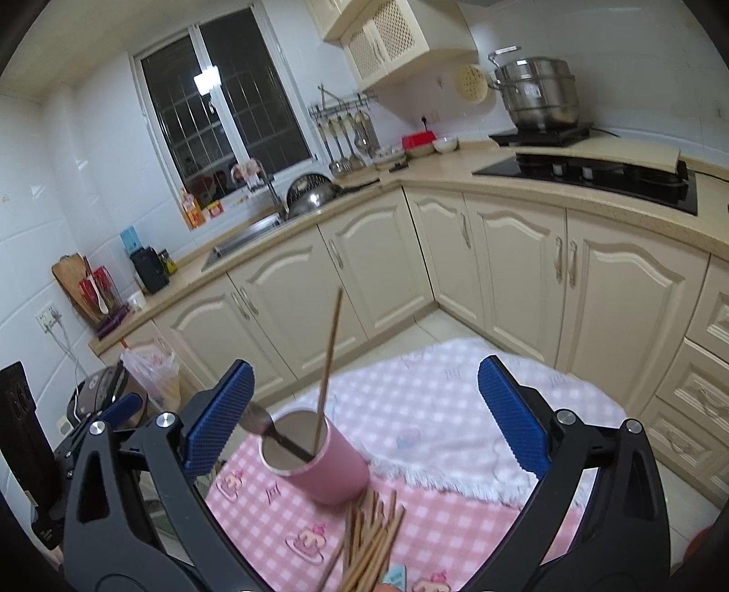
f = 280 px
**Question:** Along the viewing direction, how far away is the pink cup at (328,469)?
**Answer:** Depth: 21.4 cm.

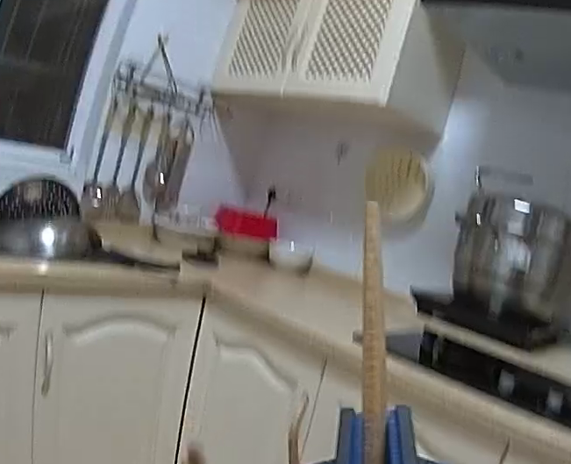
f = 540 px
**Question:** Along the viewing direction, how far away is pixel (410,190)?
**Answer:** Depth: 158.3 cm.

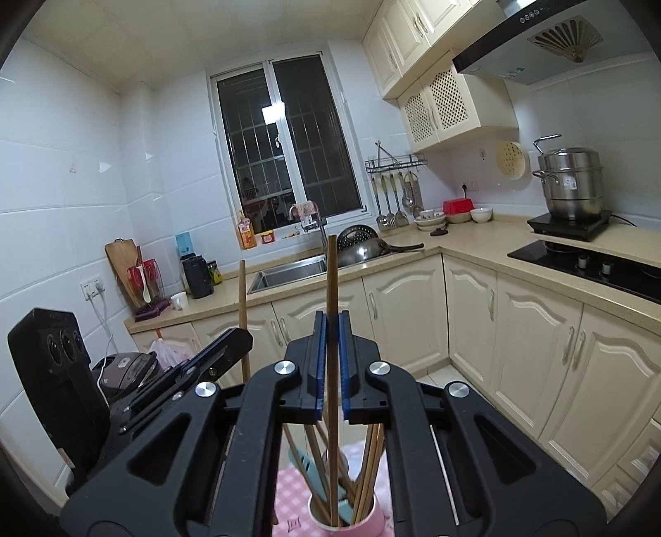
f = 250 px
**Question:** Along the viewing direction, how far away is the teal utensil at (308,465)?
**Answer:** Depth: 22.1 cm.

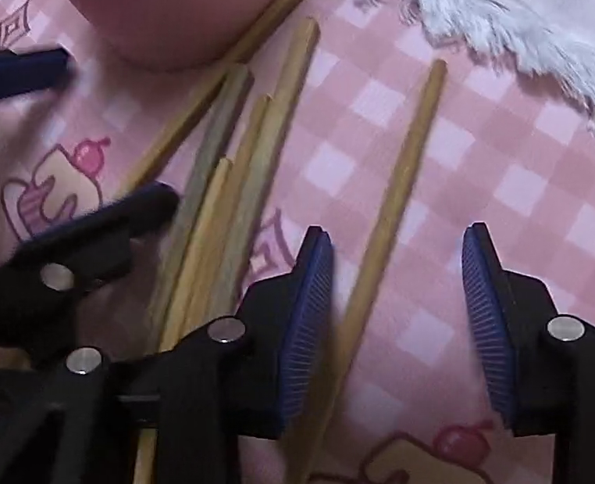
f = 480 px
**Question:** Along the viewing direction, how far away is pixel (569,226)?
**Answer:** Depth: 11.8 cm.

